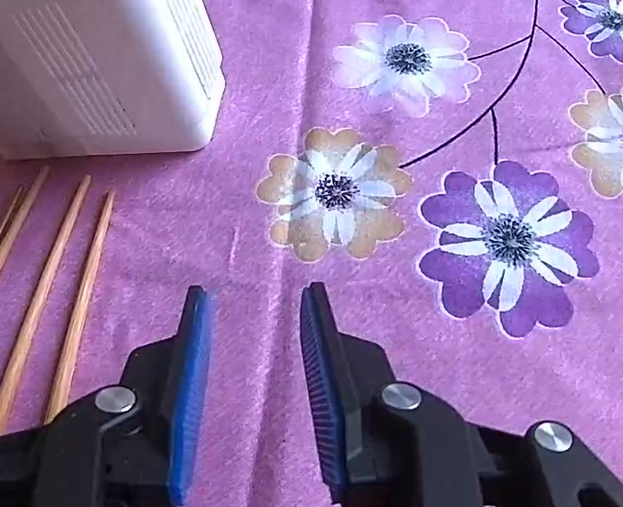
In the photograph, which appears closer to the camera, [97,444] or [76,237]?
[97,444]

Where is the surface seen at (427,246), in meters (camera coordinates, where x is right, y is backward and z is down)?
(0.044, -0.188, -0.002)

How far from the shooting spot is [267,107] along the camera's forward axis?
0.762ft

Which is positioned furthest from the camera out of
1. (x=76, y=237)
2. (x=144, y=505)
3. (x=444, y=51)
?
(x=444, y=51)

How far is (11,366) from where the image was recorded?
181 millimetres

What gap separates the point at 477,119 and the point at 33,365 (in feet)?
0.720

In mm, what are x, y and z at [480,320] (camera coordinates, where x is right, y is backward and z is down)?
(60, -172, 25)

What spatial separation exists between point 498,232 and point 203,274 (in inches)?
4.57

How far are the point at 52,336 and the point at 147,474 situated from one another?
0.484 ft

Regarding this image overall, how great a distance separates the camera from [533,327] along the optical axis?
0.549 ft

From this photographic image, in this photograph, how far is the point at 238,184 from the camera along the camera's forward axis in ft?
0.702

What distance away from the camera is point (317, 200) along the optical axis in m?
0.205

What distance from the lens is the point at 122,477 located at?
0.223ft

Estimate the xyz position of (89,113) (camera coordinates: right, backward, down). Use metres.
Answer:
(-0.097, -0.202, -0.060)

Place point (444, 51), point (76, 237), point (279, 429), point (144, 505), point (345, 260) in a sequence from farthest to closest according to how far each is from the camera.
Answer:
1. point (444, 51)
2. point (76, 237)
3. point (345, 260)
4. point (279, 429)
5. point (144, 505)

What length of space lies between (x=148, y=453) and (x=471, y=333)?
0.414ft

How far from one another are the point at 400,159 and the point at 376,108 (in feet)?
0.107

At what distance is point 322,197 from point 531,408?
0.379 feet

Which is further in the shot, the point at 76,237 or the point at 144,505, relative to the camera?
the point at 76,237

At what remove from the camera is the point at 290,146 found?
0.220 m

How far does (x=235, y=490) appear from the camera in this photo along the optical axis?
0.156 m

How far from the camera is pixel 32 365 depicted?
0.610 feet

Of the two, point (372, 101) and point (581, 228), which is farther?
point (372, 101)
